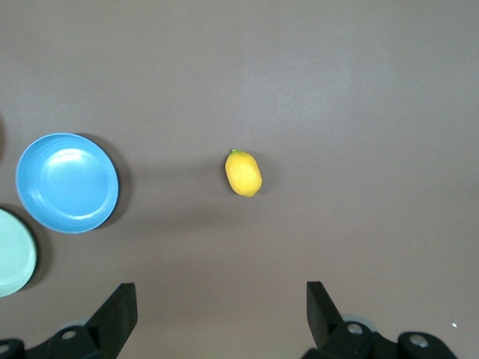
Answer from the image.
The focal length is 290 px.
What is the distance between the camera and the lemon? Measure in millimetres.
The lemon sits about 518 mm away.

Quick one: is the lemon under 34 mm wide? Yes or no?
no

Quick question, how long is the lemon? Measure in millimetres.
I'd put the lemon at 93 mm.

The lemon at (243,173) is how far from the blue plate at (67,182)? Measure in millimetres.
It's about 358 mm.

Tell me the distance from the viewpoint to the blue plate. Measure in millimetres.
About 578 mm from the camera.

